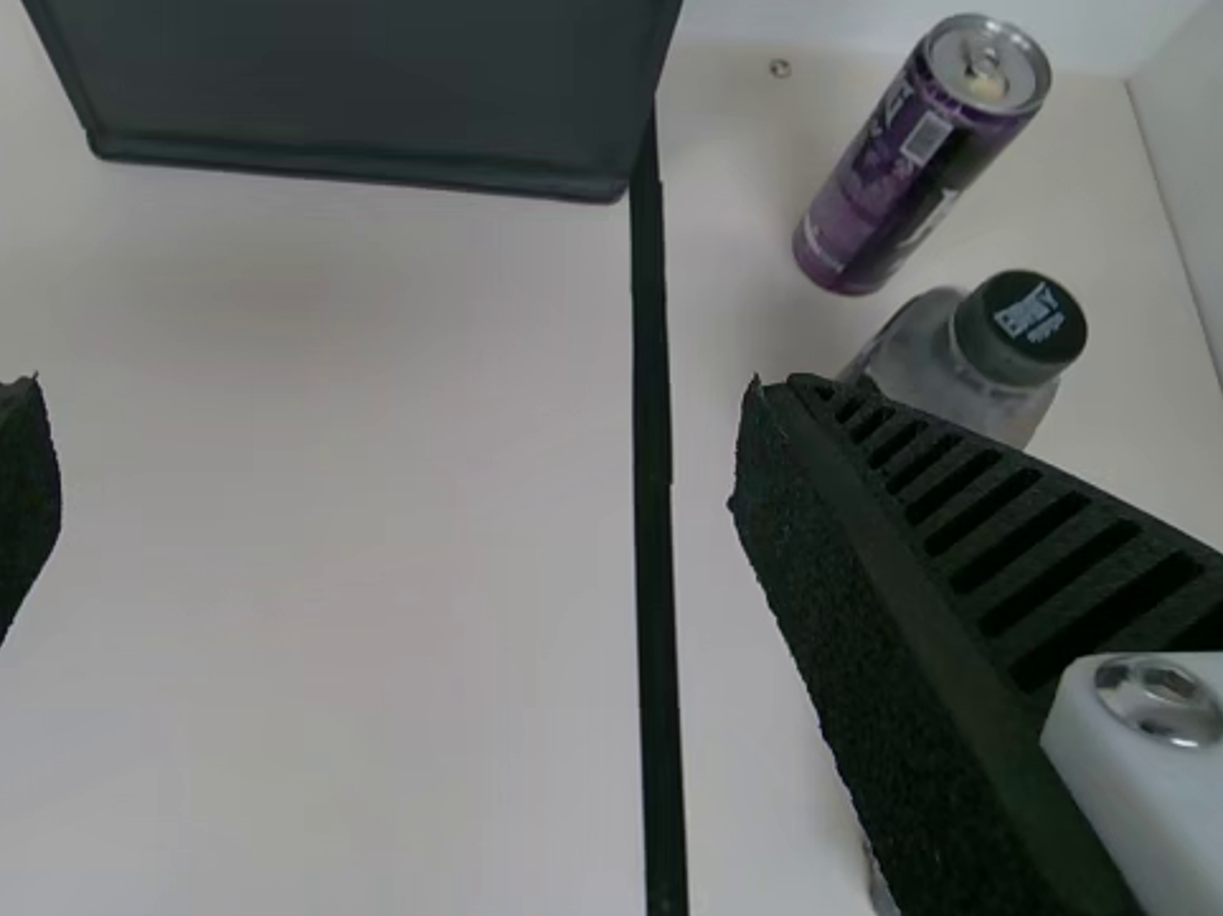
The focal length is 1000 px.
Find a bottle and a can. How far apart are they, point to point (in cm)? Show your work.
Bottle: at (978, 356), depth ~ 34.8 cm
Can: at (970, 82), depth ~ 41.1 cm
Offset across the image ~ 11.7 cm
Depth offset = 41.1 - 34.8 = 6.3 cm
Total distance = sqrt(offset across the image**2 + depth offset**2) = sqrt(11.7**2 + 6.3**2) = 13.3 cm
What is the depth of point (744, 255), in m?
0.543
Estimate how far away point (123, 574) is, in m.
0.441
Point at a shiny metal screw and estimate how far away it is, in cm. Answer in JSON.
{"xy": [1145, 691], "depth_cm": 6.0}
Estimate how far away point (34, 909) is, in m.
0.381
